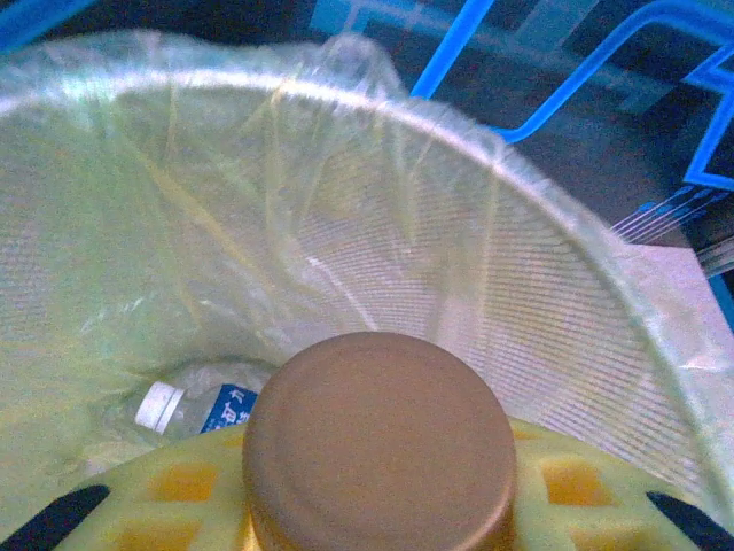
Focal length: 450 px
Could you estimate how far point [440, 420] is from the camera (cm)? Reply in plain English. The estimated depth of point [440, 420] from the camera is 6.2 centimetres.
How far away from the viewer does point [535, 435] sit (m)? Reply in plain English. The estimated depth of point [535, 435] from the camera is 0.073 metres.
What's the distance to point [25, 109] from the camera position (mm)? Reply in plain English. Point [25, 109] is at a depth of 102 millimetres.
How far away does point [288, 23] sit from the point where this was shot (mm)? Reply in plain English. From the viewpoint of this photo, point [288, 23] is 265 millimetres away.
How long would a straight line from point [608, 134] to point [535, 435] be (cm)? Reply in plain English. distance from point [608, 134] to point [535, 435] is roughly 42.5 centimetres
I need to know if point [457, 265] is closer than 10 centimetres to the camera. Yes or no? no
